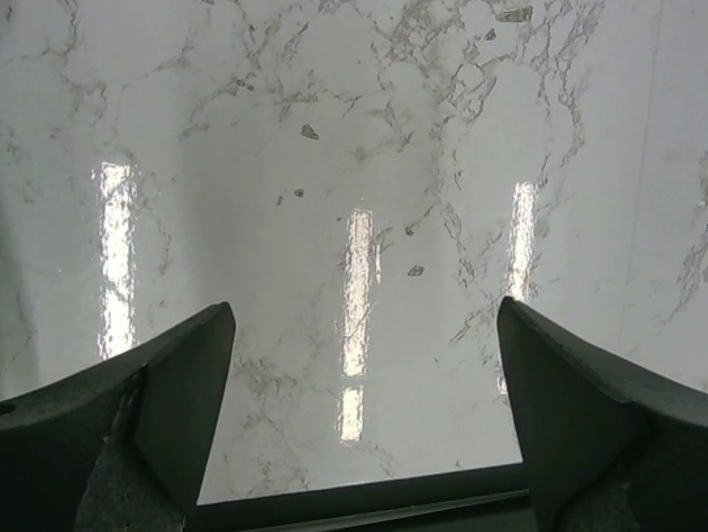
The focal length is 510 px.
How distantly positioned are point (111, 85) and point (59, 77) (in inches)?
0.89

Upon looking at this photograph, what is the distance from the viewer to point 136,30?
0.249 m

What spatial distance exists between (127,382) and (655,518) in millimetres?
83

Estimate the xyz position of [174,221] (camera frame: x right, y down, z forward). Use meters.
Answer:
(-0.094, -0.023, 0.270)

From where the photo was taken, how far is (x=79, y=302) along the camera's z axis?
0.264m

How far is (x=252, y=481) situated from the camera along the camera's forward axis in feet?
1.013

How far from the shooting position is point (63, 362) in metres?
0.267

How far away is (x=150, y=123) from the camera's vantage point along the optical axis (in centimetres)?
25.8

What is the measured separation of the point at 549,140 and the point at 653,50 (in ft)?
0.337

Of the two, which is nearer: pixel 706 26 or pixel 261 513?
pixel 261 513

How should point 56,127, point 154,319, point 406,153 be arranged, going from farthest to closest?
point 406,153
point 154,319
point 56,127

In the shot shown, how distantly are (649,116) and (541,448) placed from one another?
1.047ft

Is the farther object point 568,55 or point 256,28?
point 568,55

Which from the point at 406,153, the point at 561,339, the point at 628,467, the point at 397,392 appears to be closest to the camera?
the point at 628,467

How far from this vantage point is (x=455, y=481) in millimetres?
351

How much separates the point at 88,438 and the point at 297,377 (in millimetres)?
235

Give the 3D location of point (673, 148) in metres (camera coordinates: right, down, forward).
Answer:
(0.229, -0.084, 0.355)

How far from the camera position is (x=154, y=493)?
96mm

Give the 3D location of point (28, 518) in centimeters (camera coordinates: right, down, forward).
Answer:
(-4.0, 3.1, 6.4)

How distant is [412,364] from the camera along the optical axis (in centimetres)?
32.5

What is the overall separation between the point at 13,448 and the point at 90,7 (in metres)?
0.249

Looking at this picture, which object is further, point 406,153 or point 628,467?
point 406,153

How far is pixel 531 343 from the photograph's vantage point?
0.385 feet
